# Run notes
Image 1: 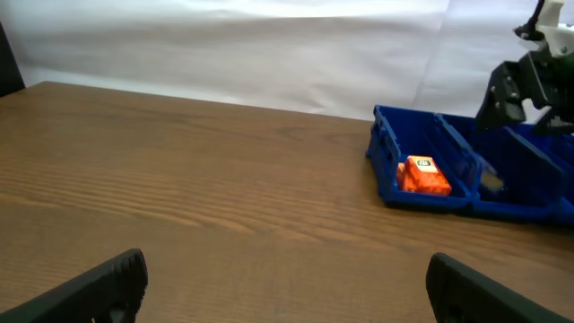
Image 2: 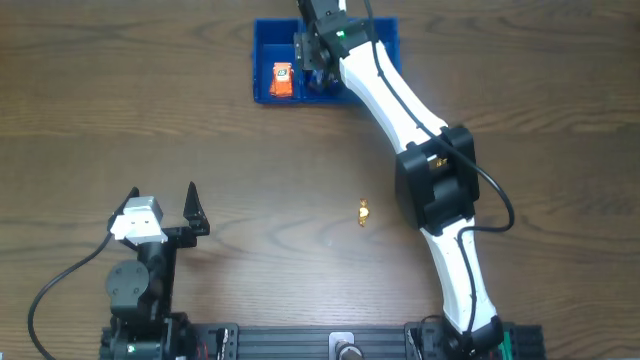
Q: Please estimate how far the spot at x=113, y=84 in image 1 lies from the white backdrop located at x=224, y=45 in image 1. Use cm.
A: 27
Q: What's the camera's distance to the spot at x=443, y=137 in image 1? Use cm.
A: 41
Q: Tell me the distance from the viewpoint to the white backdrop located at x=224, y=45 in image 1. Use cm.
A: 55
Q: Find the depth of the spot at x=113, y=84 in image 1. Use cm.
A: 62
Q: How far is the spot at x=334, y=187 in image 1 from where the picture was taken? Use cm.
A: 41
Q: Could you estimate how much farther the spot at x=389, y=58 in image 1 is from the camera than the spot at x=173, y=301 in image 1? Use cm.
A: 28
